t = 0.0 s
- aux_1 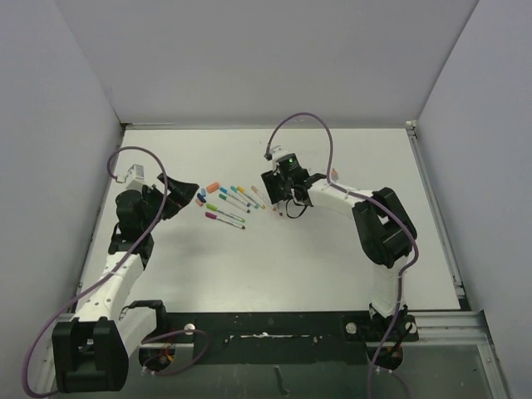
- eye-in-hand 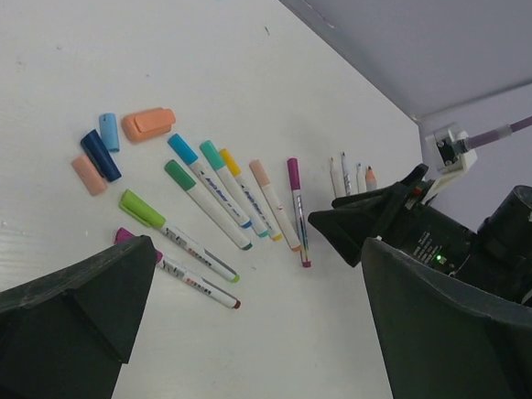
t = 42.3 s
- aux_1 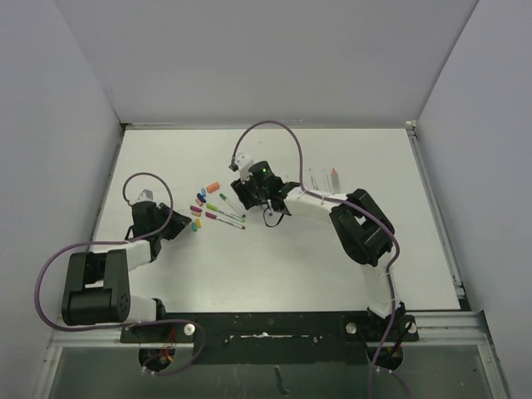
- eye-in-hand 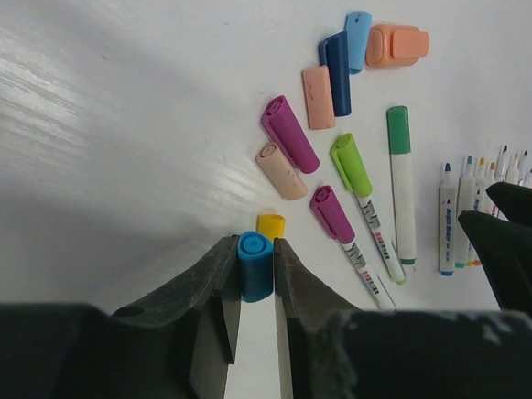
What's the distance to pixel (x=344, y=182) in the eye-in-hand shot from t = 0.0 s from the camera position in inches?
The distance from the camera to pixel (x=344, y=182) in the eye-in-hand shot from t = 0.0 s is 22.4 inches.
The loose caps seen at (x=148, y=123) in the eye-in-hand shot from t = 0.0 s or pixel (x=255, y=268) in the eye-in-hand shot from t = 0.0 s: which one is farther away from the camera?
As for the loose caps seen at (x=148, y=123) in the eye-in-hand shot from t = 0.0 s and pixel (x=255, y=268) in the eye-in-hand shot from t = 0.0 s, the farther away is pixel (x=255, y=268) in the eye-in-hand shot from t = 0.0 s.
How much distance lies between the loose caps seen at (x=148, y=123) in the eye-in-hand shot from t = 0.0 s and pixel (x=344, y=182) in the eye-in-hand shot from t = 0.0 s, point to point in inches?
The distance from the loose caps seen at (x=148, y=123) in the eye-in-hand shot from t = 0.0 s to pixel (x=344, y=182) in the eye-in-hand shot from t = 0.0 s is 13.7 inches.
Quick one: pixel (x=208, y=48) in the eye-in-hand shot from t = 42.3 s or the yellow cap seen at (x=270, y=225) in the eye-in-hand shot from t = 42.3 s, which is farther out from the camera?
Of the yellow cap seen at (x=270, y=225) in the eye-in-hand shot from t = 42.3 s and pixel (x=208, y=48) in the eye-in-hand shot from t = 42.3 s, the more distant from the viewpoint is the yellow cap seen at (x=270, y=225) in the eye-in-hand shot from t = 42.3 s.
